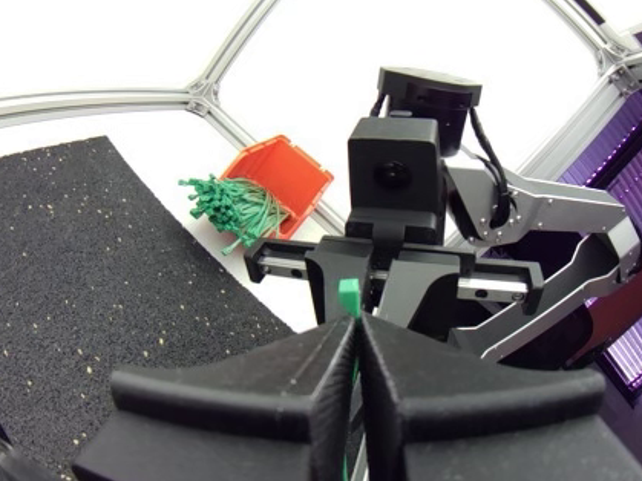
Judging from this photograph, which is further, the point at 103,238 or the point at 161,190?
the point at 161,190

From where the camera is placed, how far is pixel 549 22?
20.64 inches

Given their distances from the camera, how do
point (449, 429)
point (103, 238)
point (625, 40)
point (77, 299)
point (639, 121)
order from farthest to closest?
1. point (639, 121)
2. point (625, 40)
3. point (103, 238)
4. point (77, 299)
5. point (449, 429)

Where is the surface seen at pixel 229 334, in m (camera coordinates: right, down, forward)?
(-0.112, 0.113, 0.398)

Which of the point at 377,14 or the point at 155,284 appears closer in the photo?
the point at 155,284

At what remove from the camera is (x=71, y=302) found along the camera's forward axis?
28.0cm

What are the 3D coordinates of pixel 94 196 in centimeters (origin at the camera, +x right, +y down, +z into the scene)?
(-30.5, -5.4, 39.1)

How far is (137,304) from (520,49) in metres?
0.82

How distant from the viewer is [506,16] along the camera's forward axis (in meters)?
0.55

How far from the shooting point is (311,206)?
1.788 ft

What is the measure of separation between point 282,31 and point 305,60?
0.10 m

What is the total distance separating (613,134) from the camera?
181.5 cm

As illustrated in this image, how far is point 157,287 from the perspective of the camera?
37.5 centimetres

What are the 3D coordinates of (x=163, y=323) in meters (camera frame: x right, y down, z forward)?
(-0.174, 0.092, 0.347)

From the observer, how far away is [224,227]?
44.3cm

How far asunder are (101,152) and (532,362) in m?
1.60

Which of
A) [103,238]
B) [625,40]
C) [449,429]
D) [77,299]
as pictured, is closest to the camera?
[449,429]

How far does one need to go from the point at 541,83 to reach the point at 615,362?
3.13 m

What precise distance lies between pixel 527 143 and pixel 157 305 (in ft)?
2.45

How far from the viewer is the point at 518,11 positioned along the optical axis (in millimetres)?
541

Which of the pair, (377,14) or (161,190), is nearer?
(161,190)

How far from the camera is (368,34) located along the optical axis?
663 mm

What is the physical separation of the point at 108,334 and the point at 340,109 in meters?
0.65
